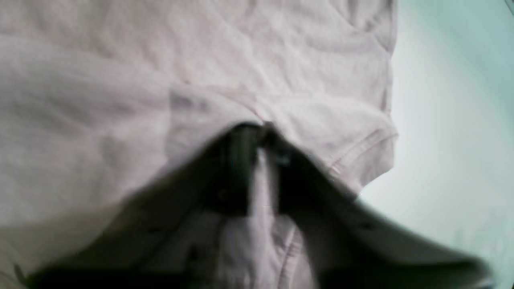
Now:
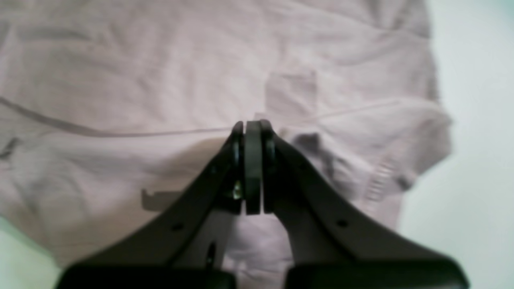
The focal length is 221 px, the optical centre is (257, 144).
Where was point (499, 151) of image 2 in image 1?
[423, 173]
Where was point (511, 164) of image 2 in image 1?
[429, 187]
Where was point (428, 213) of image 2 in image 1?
hidden
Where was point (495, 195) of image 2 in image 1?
[416, 213]
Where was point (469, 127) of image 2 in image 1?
[406, 145]
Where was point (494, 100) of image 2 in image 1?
[426, 126]
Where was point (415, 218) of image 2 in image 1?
hidden
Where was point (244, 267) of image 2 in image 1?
hidden
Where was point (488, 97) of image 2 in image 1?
[422, 122]
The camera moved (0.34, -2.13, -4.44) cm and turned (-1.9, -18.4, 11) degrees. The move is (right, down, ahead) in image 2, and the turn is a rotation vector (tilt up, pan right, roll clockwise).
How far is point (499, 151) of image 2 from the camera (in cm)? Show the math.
Match in image 1: (423, 173)
Lens distortion: small
With the camera's turn undone = (423, 173) rotated by (1.9, 18.4, -11) degrees = (579, 122)
Parallax in x = 579 - 499 = 80 px
Pixels from centre = 579 - 257 = 322 px
Depth = (focal length * move right - pixels from centre * move ahead) / parallax = (221 * 0.34 - 322 * (-4.44)) / 80 = (75.14 - (-1429.68)) / 80 = 1504.82 / 80 = 18.8 cm
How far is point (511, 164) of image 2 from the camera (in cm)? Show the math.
Match in image 1: (429, 187)
Lens distortion: too large to triangulate
Estimated depth: about 19.7 cm
